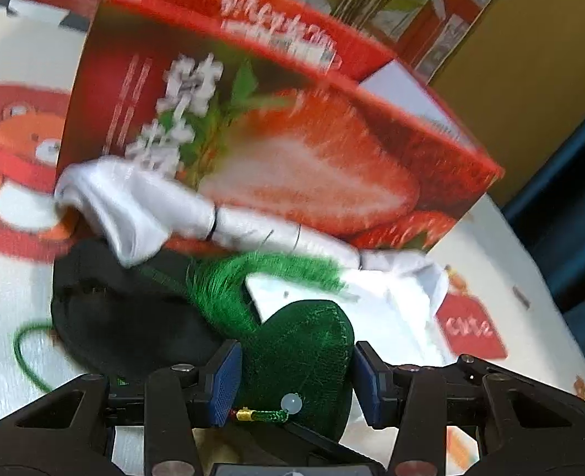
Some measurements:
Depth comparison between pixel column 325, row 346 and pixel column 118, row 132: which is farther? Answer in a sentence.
Pixel column 118, row 132 is further.
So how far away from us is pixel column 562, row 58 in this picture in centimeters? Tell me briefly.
Around 62.3cm.
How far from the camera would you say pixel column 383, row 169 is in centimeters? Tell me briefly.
Estimated at 27.2cm.
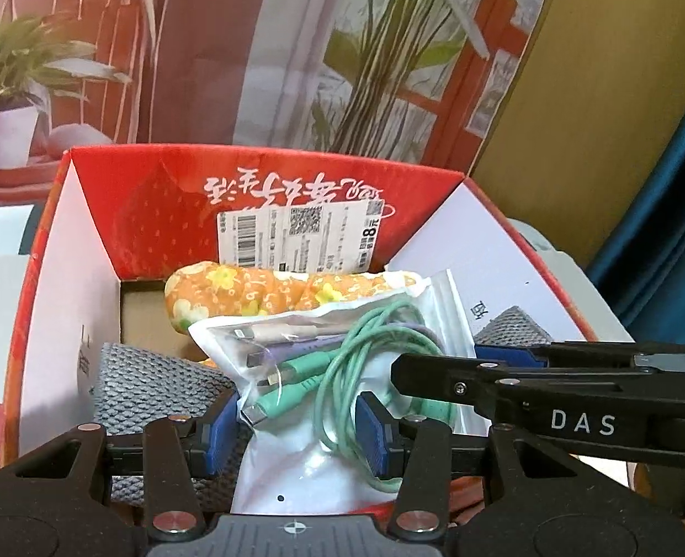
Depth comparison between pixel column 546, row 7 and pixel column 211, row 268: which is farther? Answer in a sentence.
Pixel column 546, row 7 is further.
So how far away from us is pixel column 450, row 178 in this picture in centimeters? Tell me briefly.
Around 33.2cm.
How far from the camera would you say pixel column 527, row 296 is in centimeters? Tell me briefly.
Estimated at 27.4cm.
